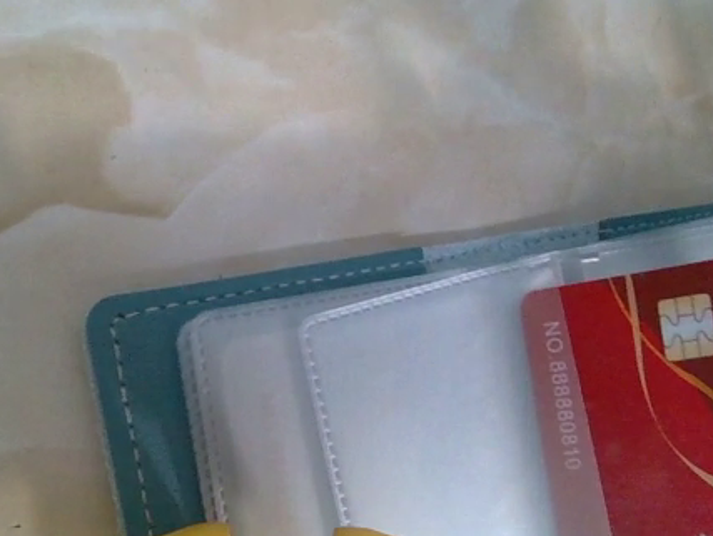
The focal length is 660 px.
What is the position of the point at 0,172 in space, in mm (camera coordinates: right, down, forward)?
(-50, -13, 88)

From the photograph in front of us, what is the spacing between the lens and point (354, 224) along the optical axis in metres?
0.116

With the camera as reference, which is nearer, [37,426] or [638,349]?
[37,426]

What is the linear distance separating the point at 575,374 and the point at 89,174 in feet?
0.294

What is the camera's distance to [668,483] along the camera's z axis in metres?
0.119

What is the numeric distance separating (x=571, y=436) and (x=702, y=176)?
7.9cm

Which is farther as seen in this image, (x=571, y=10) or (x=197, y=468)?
(x=571, y=10)

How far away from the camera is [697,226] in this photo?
156 millimetres

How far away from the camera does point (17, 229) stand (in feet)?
0.289

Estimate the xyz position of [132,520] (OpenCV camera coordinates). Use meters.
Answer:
(-0.033, 0.037, 0.091)

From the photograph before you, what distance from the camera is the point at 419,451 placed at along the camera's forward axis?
4.43 inches

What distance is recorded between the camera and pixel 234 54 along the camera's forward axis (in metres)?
0.107

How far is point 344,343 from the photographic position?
108 millimetres

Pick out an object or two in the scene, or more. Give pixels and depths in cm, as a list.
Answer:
- credit card [698,465]: 11.8 cm

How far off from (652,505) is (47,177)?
4.53 inches

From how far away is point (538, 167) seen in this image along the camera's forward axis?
13.9 centimetres

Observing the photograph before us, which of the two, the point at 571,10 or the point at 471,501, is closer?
the point at 471,501

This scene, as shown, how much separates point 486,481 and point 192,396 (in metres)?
0.056
